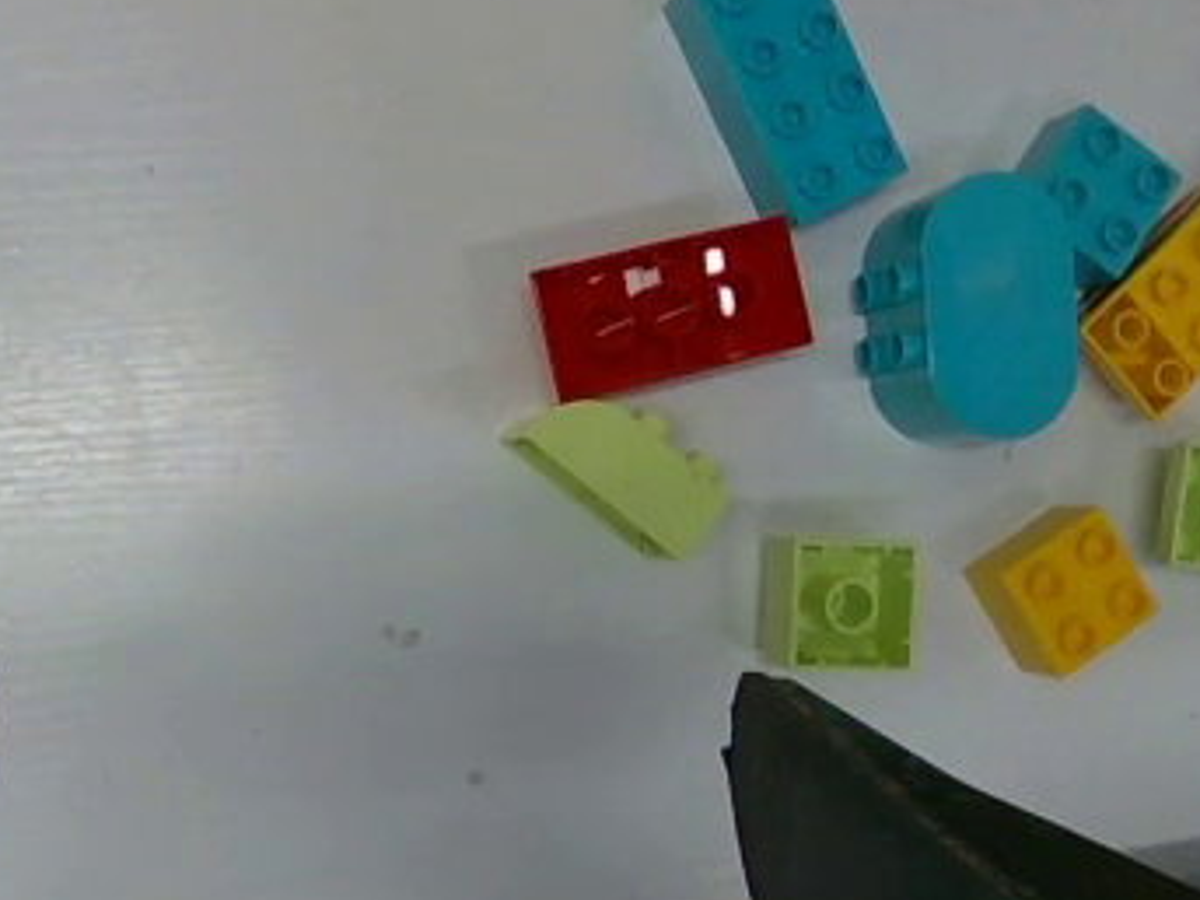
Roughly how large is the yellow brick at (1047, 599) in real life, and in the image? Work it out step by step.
True size ≈ 3.5 cm
Edges: (998, 629), (1124, 554)
Size in pixels = √((1124 − 998)² + (629 − 554)²) = 147 px
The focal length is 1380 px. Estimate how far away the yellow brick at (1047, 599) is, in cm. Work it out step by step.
Depth = focal length × true size ÷ size in pixels = 1380 × 3.5 ÷ 147 = 32.9 cm
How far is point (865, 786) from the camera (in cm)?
10.5
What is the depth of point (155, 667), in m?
0.329
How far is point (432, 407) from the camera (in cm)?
33.5
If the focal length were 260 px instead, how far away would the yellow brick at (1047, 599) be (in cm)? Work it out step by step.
Depth = focal length × true size ÷ size in pixels = 260 × 3.5 ÷ 147 = 6.2 cm
